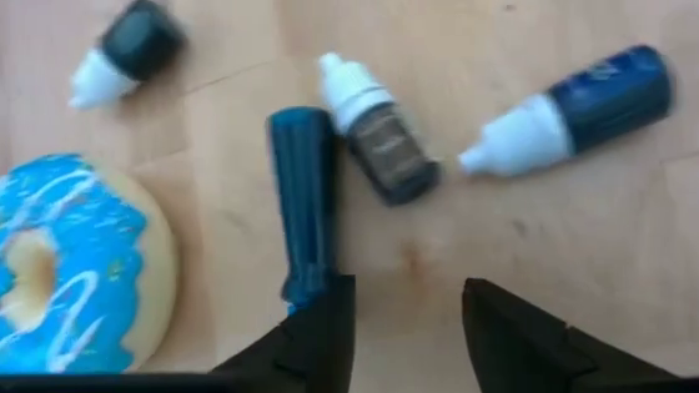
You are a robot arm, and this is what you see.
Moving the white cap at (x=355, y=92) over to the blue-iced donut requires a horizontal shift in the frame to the left.
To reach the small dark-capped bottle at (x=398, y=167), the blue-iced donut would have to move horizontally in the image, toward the right.
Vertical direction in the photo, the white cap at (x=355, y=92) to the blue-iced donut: down.
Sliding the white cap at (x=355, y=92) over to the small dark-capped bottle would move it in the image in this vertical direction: down.
